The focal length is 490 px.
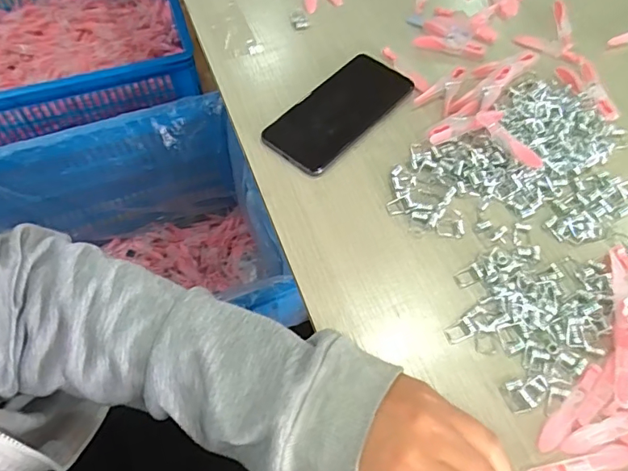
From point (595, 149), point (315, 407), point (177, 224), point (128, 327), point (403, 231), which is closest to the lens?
point (315, 407)

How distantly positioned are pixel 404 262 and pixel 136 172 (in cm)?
83.2

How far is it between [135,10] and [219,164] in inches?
21.41

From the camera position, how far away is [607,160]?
0.479 m

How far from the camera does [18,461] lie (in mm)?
297

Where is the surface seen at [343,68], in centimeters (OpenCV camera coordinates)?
(3.3, -18.5, 54.3)

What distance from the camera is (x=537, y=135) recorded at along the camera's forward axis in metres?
0.482

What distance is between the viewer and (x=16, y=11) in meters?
1.236

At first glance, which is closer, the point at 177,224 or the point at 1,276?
the point at 1,276

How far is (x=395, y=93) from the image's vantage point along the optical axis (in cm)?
52.3

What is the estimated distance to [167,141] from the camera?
3.364 feet

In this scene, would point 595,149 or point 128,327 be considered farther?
point 595,149

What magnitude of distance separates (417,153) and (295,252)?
0.158 metres

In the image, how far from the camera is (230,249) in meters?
1.258

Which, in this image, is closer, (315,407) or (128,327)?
(315,407)

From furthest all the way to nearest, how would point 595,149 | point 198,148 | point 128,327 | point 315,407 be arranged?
point 198,148 → point 595,149 → point 128,327 → point 315,407

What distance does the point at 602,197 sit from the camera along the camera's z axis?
17.78 inches

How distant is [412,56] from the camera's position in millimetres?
564

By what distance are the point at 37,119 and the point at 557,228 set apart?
1.093 metres

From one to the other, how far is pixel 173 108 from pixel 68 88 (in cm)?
24.2

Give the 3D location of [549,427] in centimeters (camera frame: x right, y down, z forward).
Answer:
(16.5, 13.5, 34.3)

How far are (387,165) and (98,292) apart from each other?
0.905 feet

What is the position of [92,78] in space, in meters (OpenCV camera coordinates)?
(-0.474, -0.336, 1.048)
